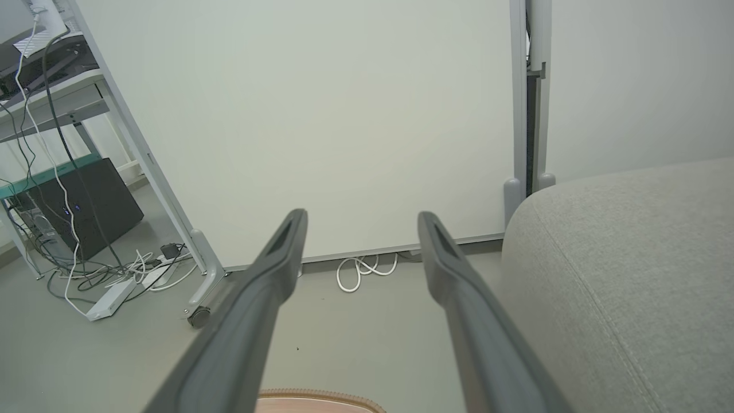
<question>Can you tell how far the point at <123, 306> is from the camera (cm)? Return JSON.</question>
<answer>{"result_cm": 106.6}</answer>
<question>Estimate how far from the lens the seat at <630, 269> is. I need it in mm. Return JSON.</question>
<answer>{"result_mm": 262}</answer>
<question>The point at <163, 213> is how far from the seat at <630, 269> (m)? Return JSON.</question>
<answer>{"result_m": 2.470}</answer>
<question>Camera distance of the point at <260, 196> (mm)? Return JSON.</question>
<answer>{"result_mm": 827}</answer>
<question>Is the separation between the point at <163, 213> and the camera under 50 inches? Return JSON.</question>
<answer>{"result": false}</answer>
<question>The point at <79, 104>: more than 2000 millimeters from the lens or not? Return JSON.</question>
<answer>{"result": false}</answer>
